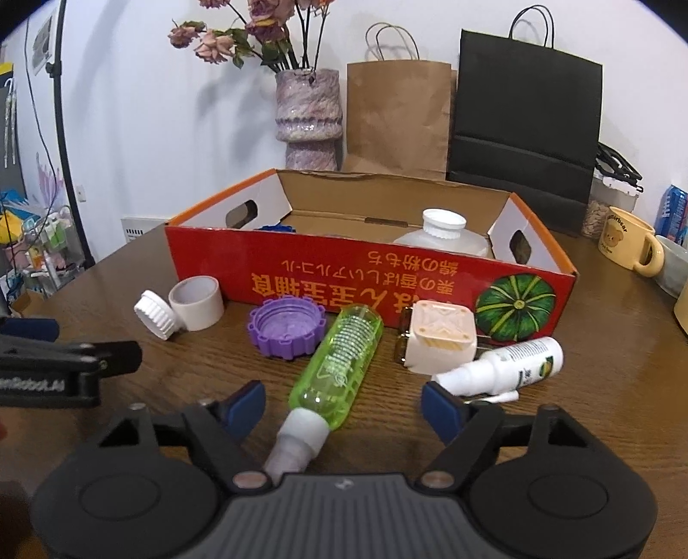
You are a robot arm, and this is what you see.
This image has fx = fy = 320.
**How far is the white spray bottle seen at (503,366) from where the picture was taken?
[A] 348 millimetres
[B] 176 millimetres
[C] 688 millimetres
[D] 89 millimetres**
B

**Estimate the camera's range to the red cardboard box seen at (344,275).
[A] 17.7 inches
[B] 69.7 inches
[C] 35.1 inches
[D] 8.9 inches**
D

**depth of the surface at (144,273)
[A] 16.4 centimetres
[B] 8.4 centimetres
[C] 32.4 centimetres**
C

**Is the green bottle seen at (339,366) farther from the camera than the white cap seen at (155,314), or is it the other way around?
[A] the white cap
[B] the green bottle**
A

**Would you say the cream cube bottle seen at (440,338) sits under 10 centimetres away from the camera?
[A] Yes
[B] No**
B

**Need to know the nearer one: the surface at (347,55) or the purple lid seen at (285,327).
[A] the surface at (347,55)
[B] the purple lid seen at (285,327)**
B

